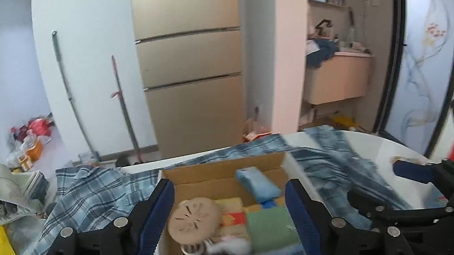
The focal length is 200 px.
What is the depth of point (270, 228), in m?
0.25
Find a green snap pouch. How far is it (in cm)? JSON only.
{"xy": [271, 226], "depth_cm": 25.4}
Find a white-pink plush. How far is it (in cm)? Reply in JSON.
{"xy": [233, 246], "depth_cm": 20.6}
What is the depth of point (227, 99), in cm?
110.5
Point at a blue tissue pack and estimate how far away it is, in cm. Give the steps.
Position in the image: (257, 185)
Endpoints: (250, 193), (268, 177)
Apparent size = √((268 - 250)² + (193 - 177)²) = 24 px
True size ≈ 4.0 cm
Depth = focal length · true size / apparent size = 200 · 4.0 / 24 = 33.3 cm
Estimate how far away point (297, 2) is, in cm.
101.9
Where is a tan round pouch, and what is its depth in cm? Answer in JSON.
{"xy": [194, 221], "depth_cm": 25.4}
